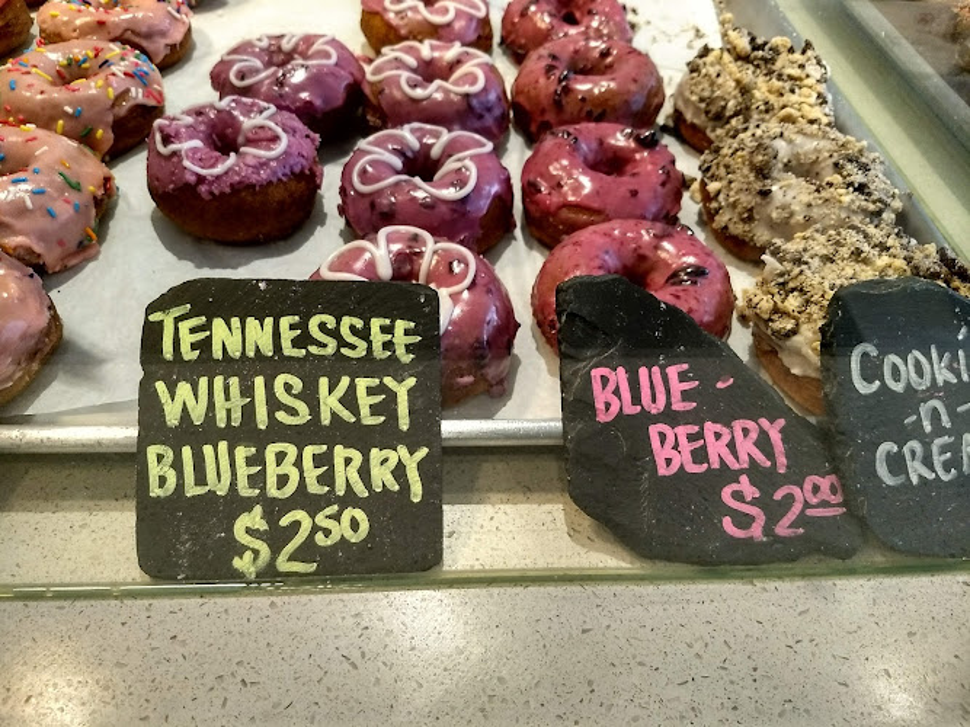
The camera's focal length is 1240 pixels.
Query: How far is the white icing drizzle at x=425, y=265 located from the pink frosted doughnut at x=642, y=266?
Options: 15.8cm | 7.1cm | 10.6cm
Result: 10.6cm
Query: Can you tell how far the white icing drizzle at x=425, y=265 is from the camera?
Options: 56.1cm | 373.4cm | 105.6cm | 198.5cm
Result: 56.1cm
Query: am i right that the surface at x=810, y=541 is further from camera than the doughnut at x=790, y=185
Options: No | Yes
Result: No
Query: Which is closer to where the photo was taken from, the black chalkboard price sign at x=288, y=431 or the purple frosting at x=227, y=143?
Options: the black chalkboard price sign | the purple frosting
Result: the black chalkboard price sign
Query: How far apart are the purple glazed doughnut at x=458, y=295 and the purple frosting at x=227, y=143 in real space, point to point?
Options: 18.1cm | 8.3cm
Result: 18.1cm
Query: Camera-to-pink frosted doughnut at x=642, y=266 range?
Options: 59.1cm | 9.2cm | 31.8cm | 17.1cm
Result: 59.1cm
